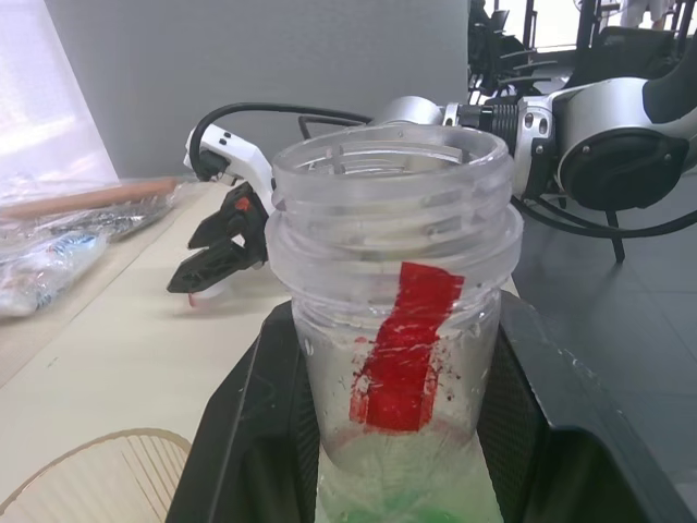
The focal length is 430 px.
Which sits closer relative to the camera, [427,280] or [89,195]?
[427,280]

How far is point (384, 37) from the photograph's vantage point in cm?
56.8

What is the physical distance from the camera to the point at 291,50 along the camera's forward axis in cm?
60.2

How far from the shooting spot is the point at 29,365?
1.064 feet

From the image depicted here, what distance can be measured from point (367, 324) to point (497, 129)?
27.0 cm

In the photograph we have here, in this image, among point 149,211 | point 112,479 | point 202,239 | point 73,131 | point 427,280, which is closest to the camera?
point 427,280

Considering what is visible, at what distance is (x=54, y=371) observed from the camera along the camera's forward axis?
31.5cm

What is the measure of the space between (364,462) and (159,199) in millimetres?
544

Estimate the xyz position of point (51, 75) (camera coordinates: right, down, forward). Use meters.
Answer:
(-0.505, -0.319, 0.725)

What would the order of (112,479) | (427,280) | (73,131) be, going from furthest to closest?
1. (73,131)
2. (112,479)
3. (427,280)

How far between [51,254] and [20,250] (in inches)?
2.22

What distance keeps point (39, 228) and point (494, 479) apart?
1.908 feet

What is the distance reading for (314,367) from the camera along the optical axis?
67 mm

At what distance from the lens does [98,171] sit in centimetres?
81.2

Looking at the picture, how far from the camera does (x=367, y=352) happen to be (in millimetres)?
61

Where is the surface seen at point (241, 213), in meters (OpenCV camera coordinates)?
(-0.081, -0.038, 0.328)

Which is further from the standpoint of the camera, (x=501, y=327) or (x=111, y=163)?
(x=111, y=163)

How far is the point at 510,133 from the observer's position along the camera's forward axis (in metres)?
0.288

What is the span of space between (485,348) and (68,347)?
0.369 meters

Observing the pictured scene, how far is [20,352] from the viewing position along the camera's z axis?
33.9 cm

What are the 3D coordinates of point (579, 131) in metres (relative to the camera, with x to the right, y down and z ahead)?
(0.143, -0.081, 0.264)

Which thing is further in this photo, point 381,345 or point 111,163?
point 111,163

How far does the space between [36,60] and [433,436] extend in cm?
90.7
